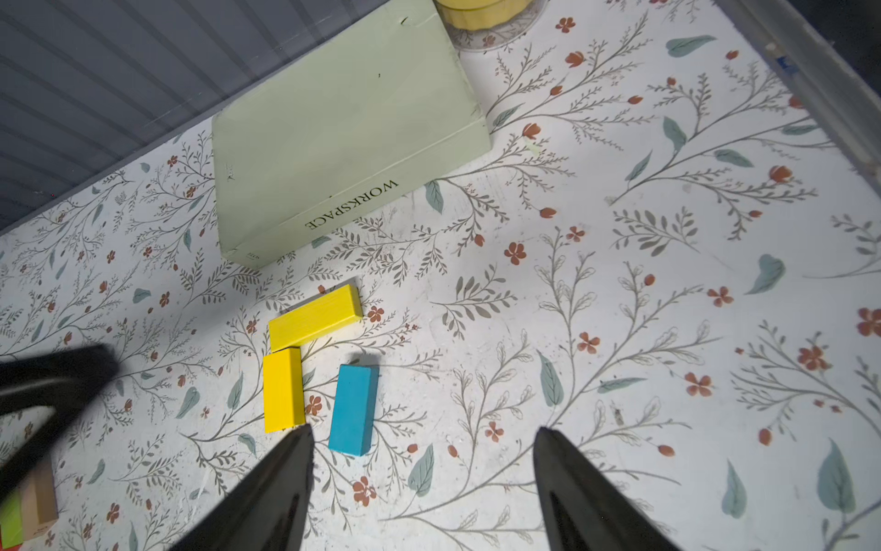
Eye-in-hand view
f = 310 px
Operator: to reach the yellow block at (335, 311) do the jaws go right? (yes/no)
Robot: No
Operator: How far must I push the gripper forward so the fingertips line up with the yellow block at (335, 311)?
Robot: I'd say 0.164 metres.
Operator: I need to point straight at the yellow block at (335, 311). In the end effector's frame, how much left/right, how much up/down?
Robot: The gripper should go 0.082 metres left and 0.062 metres down.
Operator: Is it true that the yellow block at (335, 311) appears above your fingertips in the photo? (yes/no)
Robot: Yes.
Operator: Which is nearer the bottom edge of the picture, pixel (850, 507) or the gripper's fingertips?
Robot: Pixel (850, 507) is nearer the bottom of the picture than the gripper's fingertips.
